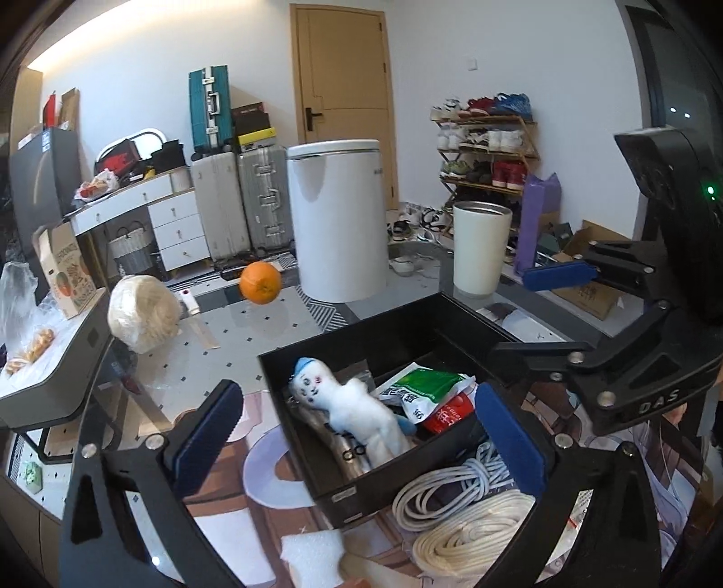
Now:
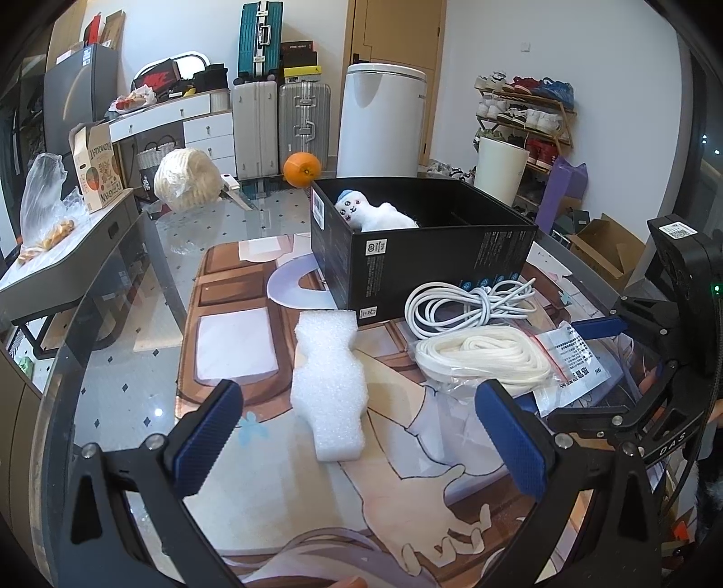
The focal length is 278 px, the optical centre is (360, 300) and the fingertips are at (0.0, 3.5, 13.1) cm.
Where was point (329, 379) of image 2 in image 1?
out of view
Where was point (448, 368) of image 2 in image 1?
[450, 573]
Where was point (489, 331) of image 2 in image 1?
[492, 509]
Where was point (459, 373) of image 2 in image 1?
[464, 575]
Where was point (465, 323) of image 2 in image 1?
[462, 503]
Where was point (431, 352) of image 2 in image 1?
[428, 556]
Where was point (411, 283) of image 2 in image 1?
[396, 484]
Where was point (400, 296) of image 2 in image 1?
[385, 497]
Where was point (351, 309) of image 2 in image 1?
[334, 527]
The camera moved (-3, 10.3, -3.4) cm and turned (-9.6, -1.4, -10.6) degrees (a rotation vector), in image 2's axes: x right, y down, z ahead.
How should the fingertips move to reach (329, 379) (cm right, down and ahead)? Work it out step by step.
Match in image 1: out of view, so can't triangulate
Estimated depth ≈ 13.8 cm
Right of the camera = (x - centre x) × depth / focal length = (329 - 360) × 13.8 / 278 = -1.5 cm
Down from the camera = (y - centre y) × depth / focal length = (379 - 300) × 13.8 / 278 = 3.9 cm
Offset = (right, down, depth) - fingertips = (-1.5, 3.9, 13.8) - (0.0, 3.5, 13.1) = (-1.5, 0.4, 0.7) cm
Between the fingers? maybe
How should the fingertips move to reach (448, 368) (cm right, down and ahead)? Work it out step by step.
Match in image 1: (450, 573)
Lens distortion: too large to triangulate
Estimated depth ≈ 15.1 cm
Right of the camera ≈ 5.0 cm
Down from the camera ≈ 3.9 cm
Offset = (right, down, depth) - fingertips = (5.0, 3.9, 15.1) - (0.0, 3.5, 13.1) = (5.0, 0.4, 2.0) cm
Between the fingers? no
